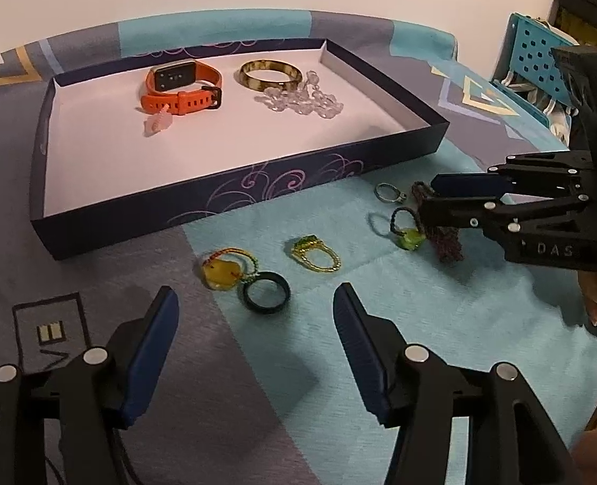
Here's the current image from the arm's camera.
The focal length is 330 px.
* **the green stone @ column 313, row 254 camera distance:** 0.174 m.
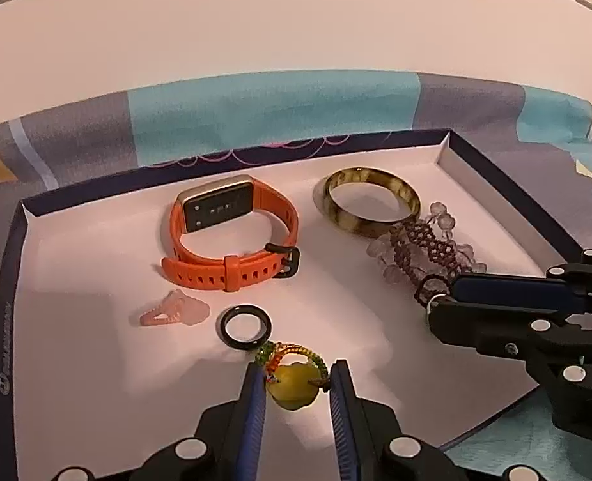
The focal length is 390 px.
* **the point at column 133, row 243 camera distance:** 0.200 m.
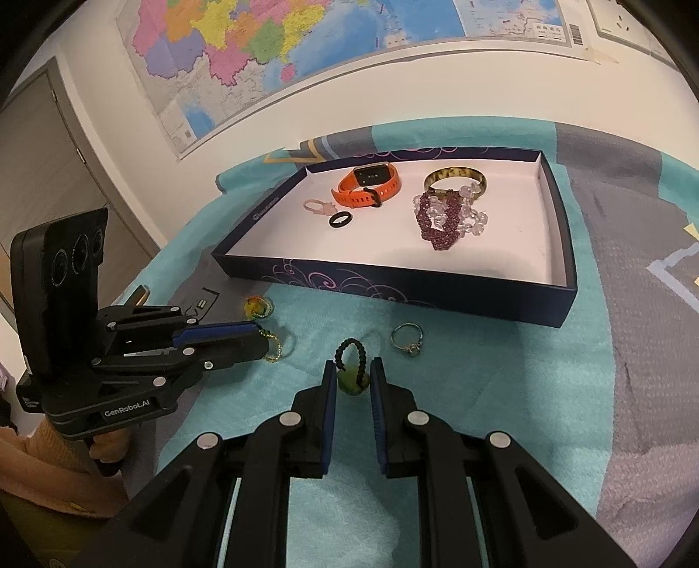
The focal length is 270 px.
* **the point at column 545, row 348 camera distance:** 0.111 m.
